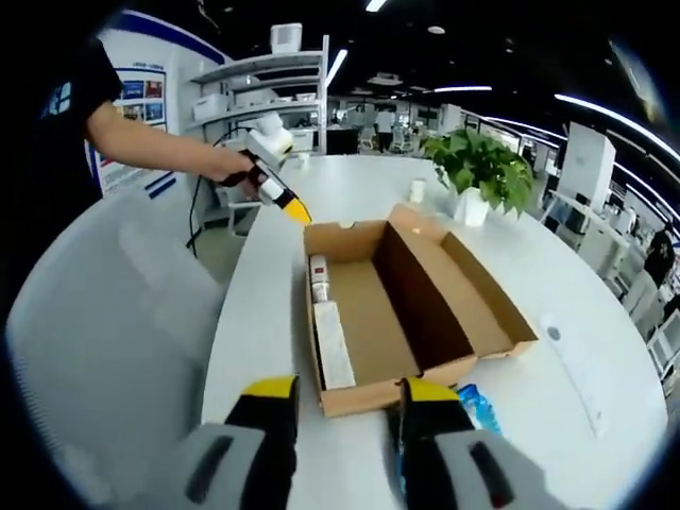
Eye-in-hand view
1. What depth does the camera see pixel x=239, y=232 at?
about 124.3 centimeters
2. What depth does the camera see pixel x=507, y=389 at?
about 22.7 centimeters
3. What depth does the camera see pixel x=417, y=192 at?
about 72.2 centimeters
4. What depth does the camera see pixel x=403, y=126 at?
about 519.2 centimeters
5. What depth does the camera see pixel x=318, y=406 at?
about 22.5 centimeters
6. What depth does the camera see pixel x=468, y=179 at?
about 46.9 centimeters
